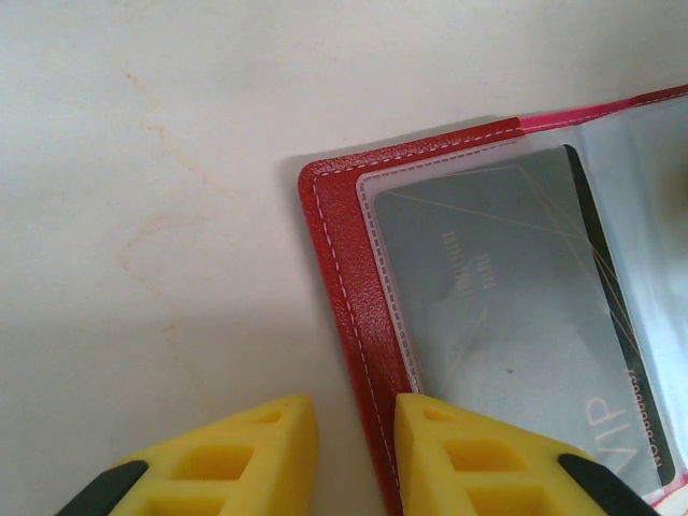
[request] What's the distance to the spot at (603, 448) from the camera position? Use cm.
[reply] 10.4 cm
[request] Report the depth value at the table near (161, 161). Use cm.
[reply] 9.0 cm
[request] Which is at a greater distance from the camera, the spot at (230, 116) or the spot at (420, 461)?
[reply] The spot at (230, 116)
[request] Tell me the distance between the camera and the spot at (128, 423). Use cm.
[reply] 8.4 cm
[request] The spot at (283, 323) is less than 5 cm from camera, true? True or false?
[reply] False
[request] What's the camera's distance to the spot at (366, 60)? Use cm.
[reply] 10.4 cm
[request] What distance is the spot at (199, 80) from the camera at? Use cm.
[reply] 9.4 cm
